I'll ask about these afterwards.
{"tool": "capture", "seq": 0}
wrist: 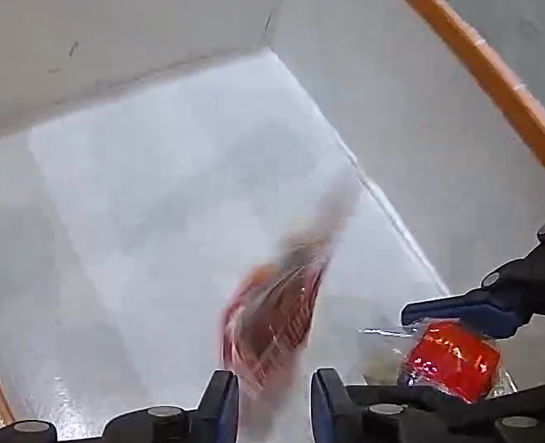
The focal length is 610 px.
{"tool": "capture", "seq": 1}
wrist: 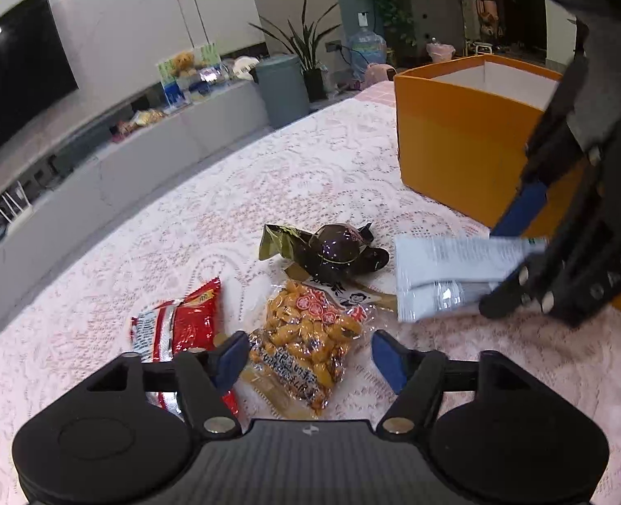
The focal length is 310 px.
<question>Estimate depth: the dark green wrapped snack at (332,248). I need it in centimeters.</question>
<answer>21.5 cm</answer>
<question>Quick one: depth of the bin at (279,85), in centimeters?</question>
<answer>141.6 cm</answer>
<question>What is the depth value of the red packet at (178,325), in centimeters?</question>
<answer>19.4 cm</answer>
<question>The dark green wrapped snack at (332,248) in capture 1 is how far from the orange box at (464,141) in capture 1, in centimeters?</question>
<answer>13.7 cm</answer>
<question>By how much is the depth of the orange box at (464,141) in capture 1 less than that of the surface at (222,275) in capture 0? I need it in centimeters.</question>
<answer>7.8 cm</answer>
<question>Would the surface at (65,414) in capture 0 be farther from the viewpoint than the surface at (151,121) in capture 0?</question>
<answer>no</answer>
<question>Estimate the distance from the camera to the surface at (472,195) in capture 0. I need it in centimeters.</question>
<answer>27.4 cm</answer>
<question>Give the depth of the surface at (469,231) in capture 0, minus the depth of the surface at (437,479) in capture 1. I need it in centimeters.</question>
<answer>24.1 cm</answer>
